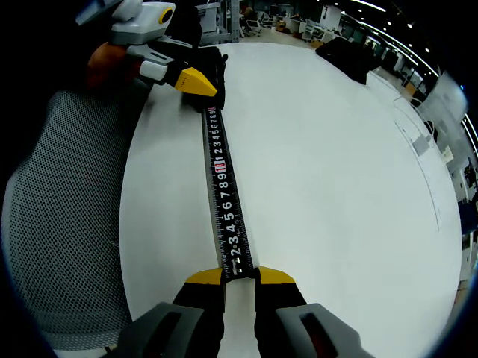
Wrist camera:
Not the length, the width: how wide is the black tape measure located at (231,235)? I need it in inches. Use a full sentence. The true width of the black tape measure located at (231,235) is 1 in.
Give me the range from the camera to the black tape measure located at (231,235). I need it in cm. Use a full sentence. The black tape measure located at (231,235) appears at a camera distance of 12 cm.
